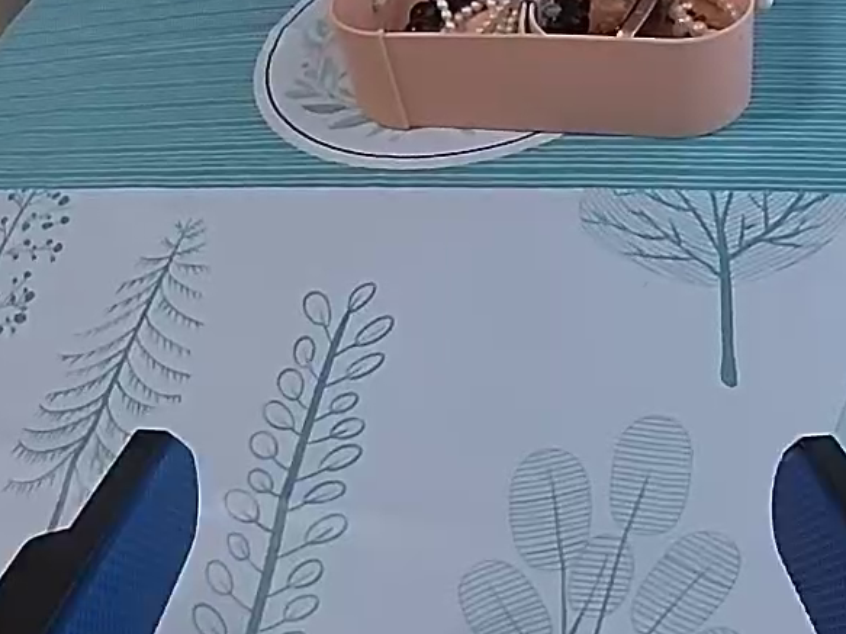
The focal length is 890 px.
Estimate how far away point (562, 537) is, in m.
0.24
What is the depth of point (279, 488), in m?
0.27
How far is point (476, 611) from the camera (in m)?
0.23
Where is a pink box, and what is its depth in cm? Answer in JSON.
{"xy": [417, 80], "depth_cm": 36.0}
